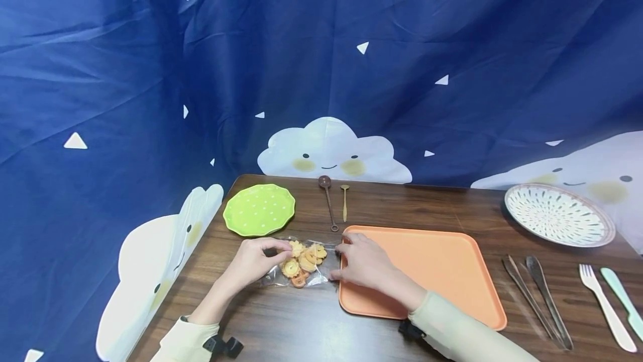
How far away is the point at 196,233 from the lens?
0.606 meters

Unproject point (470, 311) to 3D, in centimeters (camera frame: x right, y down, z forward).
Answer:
(28.2, 26.4, 43.6)

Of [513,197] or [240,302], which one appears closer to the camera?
[240,302]

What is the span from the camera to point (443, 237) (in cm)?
55.3

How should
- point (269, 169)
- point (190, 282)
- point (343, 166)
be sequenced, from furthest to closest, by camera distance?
point (269, 169) > point (343, 166) > point (190, 282)

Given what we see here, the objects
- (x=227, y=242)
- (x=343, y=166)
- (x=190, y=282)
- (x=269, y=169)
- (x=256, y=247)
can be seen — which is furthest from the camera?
(x=269, y=169)

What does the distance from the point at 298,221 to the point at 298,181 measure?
182mm

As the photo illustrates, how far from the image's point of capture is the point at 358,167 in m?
0.699

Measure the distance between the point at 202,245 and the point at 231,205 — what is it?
5.46 inches

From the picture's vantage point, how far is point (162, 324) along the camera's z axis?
1.578 feet

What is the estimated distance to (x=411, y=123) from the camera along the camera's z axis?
0.556m

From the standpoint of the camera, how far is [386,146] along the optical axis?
0.622m

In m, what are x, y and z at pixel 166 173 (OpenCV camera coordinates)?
(-0.257, -0.014, 0.413)

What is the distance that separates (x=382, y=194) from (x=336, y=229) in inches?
7.52

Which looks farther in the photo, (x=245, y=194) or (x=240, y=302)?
(x=245, y=194)

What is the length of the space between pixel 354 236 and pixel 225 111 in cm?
45.6

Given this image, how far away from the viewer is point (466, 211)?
0.649 metres

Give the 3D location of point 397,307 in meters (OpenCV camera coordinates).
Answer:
(0.159, 0.274, 0.467)

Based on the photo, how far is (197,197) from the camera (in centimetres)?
55.4

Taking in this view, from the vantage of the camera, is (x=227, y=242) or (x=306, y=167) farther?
(x=306, y=167)

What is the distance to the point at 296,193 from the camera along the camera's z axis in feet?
2.405

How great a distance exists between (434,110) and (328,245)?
16.55 inches

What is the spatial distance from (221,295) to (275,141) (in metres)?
0.434
